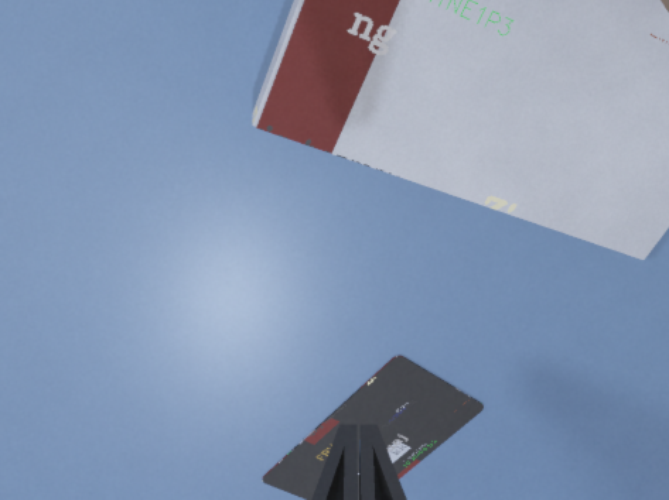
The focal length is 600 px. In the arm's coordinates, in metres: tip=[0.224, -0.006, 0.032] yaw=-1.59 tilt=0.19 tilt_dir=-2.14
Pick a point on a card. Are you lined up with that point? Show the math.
Card: at (402, 418)
Going straight down, the gripper lands at: (319, 258)
Gap right in the picture: about 0.034 m
Gap up in the picture: about -0.082 m
Picture right, in the arm's axes = (cos(yaw), sin(yaw)) = (cos(-1.59), sin(-1.59)) = (-0.019, -1.000)
Picture up, in the arm's axes = (-sin(yaw), cos(yaw)) = (1.000, -0.019)
Move = gap right * picture right + gap up * picture up = 0.034 * (-0.019, -1.000) + (-0.082) * (1.000, -0.019) = (-0.083, -0.032) m
New position = tip + move = (0.224, -0.006) + (-0.083, -0.032) = (0.141, -0.038) m
Length of the move = sqrt((-0.083)^2 + (-0.032)^2) = 0.089 m
Lined up (within 0.02 m)? 0.089 >= 0.02, so no
